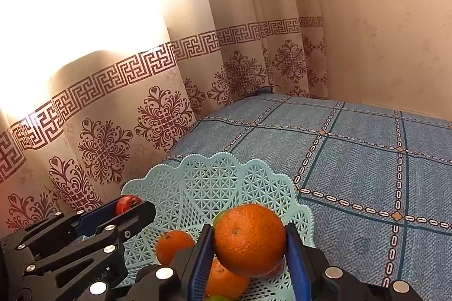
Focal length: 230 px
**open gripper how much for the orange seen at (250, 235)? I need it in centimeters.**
It's about 3.4 cm across.

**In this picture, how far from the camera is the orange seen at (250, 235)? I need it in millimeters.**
About 100 mm.

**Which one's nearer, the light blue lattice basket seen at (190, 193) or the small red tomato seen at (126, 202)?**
The closer one is the small red tomato.

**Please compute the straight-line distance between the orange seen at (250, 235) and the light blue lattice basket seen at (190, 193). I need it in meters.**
Looks like 0.173 m.

